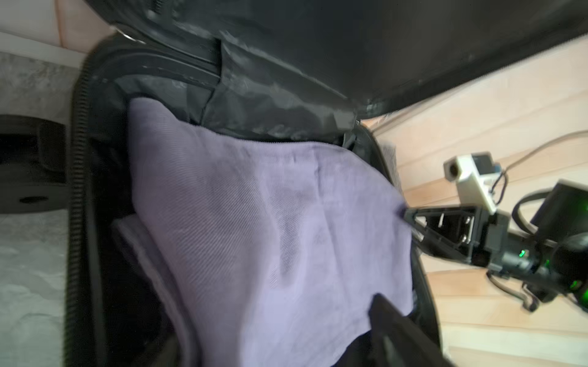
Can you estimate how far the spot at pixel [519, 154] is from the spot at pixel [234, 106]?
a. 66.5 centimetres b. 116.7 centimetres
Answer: a
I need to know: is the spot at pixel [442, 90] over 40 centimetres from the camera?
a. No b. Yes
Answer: a
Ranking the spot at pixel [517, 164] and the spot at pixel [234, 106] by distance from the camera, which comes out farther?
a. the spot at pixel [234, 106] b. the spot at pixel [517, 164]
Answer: b
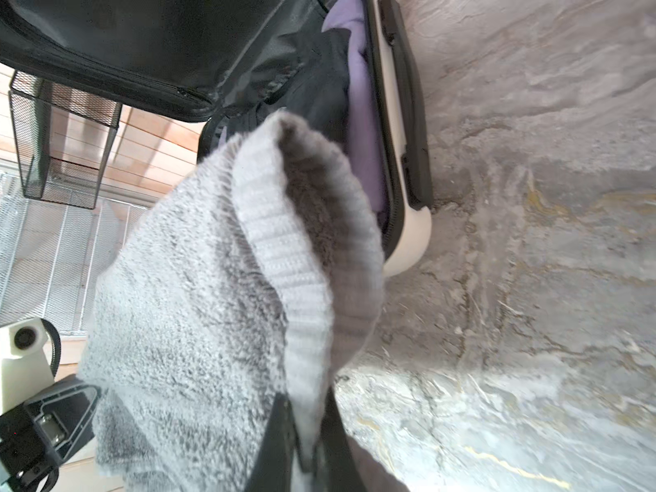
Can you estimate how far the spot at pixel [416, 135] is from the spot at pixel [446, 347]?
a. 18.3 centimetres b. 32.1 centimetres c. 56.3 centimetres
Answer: a
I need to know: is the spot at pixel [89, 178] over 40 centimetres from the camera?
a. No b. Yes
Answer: b
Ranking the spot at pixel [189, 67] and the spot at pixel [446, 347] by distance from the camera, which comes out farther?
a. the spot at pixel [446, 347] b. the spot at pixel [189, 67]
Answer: b
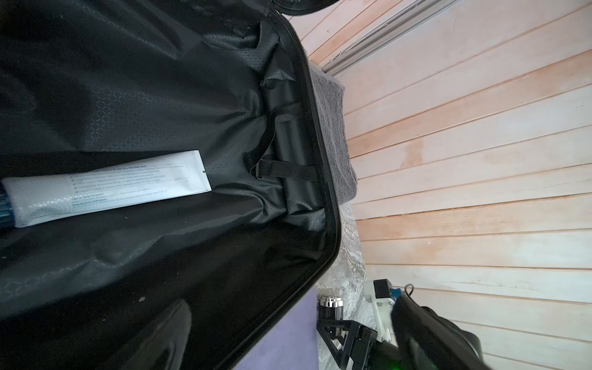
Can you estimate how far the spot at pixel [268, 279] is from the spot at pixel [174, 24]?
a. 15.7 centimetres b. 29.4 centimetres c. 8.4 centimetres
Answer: b
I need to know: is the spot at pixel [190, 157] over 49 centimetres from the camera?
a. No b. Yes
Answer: a
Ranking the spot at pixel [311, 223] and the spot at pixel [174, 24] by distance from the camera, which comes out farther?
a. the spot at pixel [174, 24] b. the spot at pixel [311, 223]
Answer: b
